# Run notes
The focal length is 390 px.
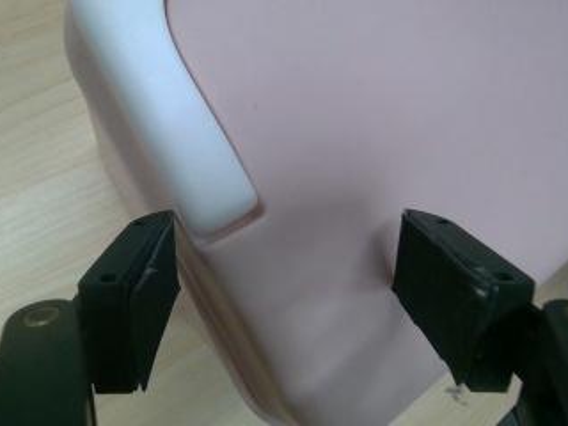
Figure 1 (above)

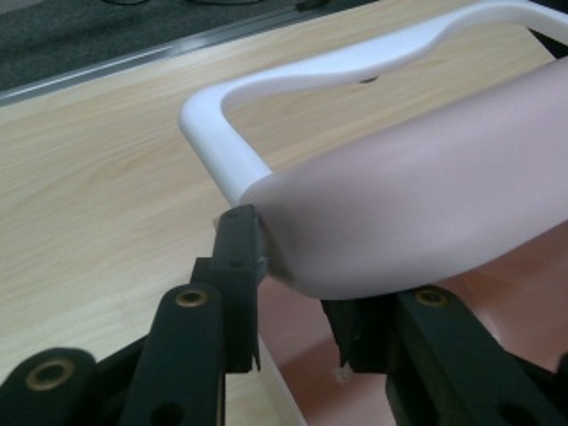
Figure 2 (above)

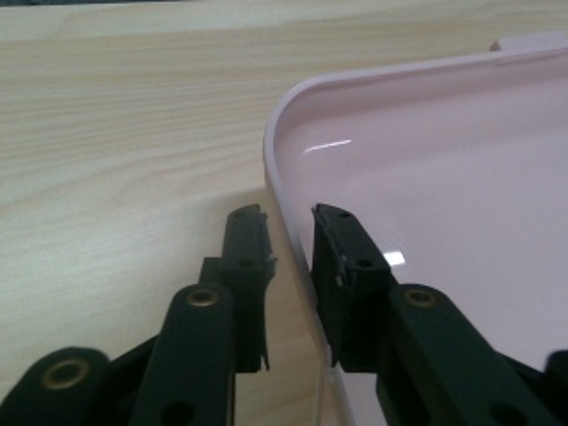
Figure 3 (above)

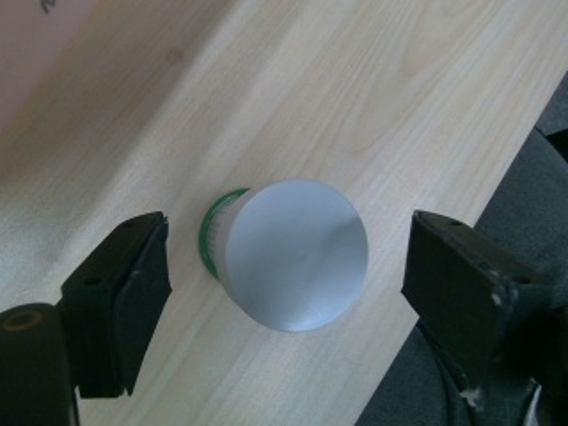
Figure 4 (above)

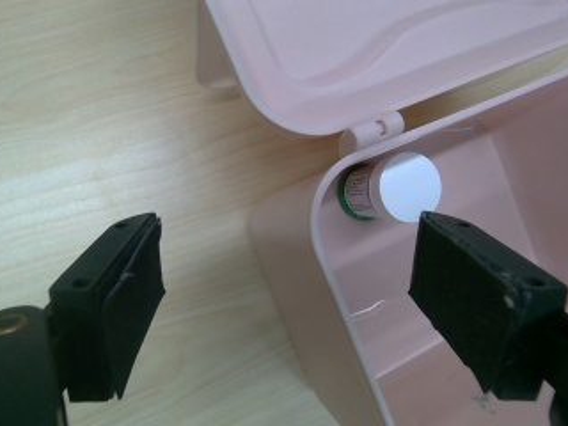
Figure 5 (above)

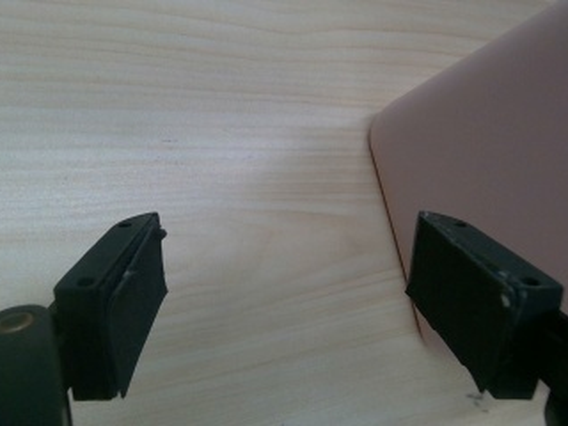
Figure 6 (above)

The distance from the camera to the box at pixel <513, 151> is 5.7in.
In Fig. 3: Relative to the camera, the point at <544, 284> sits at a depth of 6.9in.
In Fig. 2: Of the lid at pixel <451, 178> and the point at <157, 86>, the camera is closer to the lid at pixel <451, 178>.
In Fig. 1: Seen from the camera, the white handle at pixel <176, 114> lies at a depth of 3.6in.
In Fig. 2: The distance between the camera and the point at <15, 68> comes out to 42.3in.
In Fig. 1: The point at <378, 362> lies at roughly 4.3in from the camera.
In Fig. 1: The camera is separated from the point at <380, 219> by 4.6in.
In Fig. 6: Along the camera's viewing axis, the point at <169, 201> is 6.9in out.
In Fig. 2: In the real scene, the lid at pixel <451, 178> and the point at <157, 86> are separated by 15.2in, point to point.
